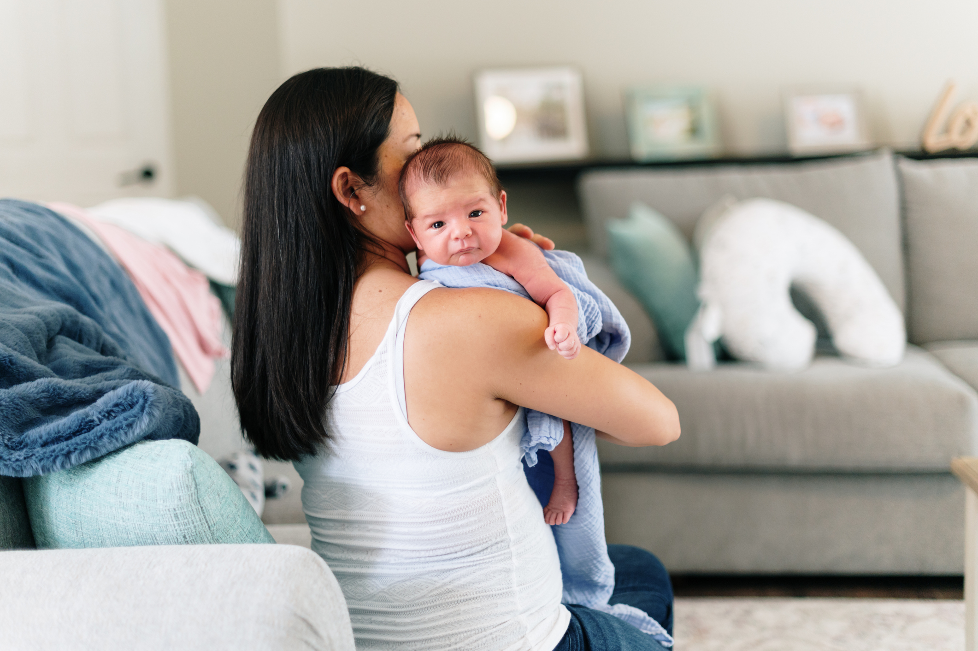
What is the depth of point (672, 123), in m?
2.955
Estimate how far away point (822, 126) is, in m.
2.900
